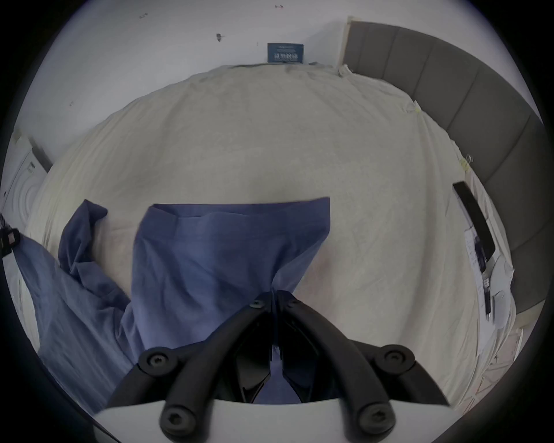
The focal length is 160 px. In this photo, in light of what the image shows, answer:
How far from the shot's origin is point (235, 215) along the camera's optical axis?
136 mm

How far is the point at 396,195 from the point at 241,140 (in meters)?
0.18

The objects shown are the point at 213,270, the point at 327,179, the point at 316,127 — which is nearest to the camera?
the point at 213,270

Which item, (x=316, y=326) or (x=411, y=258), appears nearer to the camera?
(x=316, y=326)

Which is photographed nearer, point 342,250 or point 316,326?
point 316,326

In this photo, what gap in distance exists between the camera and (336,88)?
285mm

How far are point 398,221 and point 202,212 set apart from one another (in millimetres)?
185

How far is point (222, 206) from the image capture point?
0.14 metres

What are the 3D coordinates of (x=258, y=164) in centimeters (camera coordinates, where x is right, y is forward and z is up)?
(-1.9, 15.7, 5.8)

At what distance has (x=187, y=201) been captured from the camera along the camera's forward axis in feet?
0.45

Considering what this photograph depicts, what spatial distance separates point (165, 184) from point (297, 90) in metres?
0.30

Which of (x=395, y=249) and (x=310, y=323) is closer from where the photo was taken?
(x=310, y=323)

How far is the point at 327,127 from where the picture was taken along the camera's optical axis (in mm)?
193

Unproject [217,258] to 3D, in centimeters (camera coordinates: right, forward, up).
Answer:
(-4.9, 12.6, -3.0)

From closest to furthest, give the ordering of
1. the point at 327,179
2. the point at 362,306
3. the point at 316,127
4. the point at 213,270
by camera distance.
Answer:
the point at 362,306
the point at 213,270
the point at 327,179
the point at 316,127

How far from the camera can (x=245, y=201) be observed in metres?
0.14

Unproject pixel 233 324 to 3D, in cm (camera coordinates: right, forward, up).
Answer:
(-2.1, 6.7, -4.9)

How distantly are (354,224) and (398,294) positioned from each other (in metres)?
0.07

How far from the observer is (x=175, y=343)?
10.7cm

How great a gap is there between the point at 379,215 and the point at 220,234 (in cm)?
14.4

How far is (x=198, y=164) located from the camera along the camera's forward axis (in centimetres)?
15.9

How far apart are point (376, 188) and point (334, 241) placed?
0.08m

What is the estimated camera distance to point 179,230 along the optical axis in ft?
0.44
